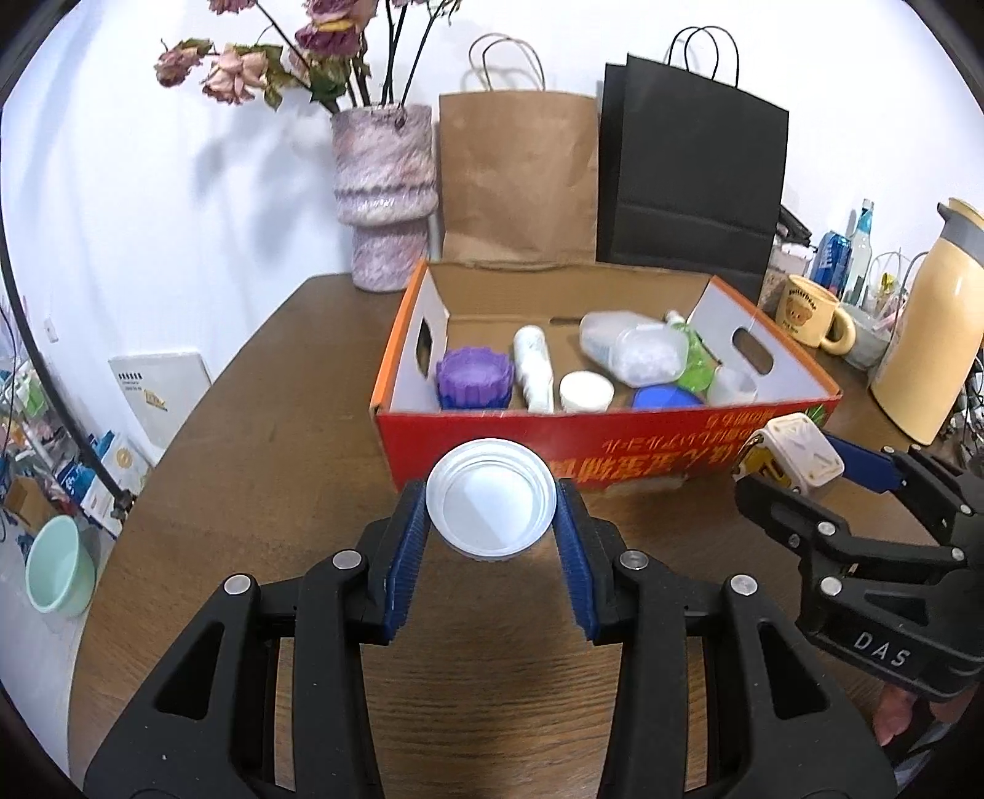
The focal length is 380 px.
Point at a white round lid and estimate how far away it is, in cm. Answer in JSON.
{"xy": [490, 492], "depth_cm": 11.2}
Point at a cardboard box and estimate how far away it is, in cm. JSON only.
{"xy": [452, 303], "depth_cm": 38.2}
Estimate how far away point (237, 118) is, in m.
0.378
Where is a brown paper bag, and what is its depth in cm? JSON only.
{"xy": [517, 153], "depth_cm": 40.3}
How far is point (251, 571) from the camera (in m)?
0.167
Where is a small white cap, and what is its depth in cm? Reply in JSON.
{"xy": [585, 392], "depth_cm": 27.7}
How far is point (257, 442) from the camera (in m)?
0.250
